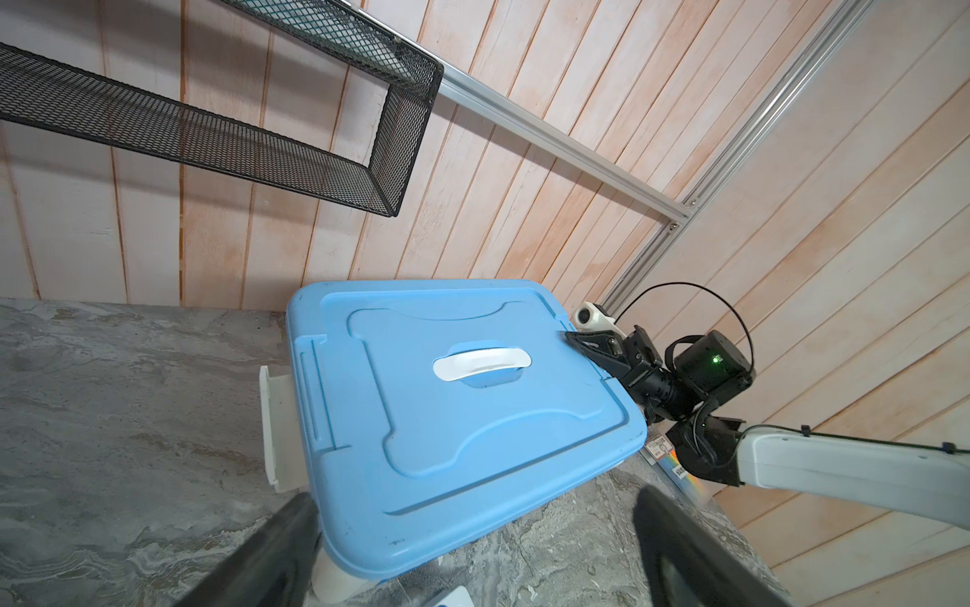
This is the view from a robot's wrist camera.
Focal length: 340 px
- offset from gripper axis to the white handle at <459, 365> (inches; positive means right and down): [-0.4, 3.8]
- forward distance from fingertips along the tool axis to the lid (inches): 6.0
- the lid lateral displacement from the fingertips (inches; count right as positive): -0.4
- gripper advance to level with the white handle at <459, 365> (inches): 8.0
